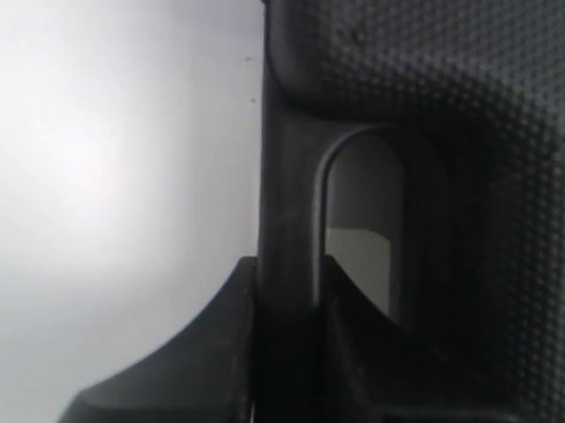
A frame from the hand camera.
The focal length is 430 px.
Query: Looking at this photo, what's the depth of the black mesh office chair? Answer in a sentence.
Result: From where the picture was taken, the black mesh office chair is about 0.101 m away.
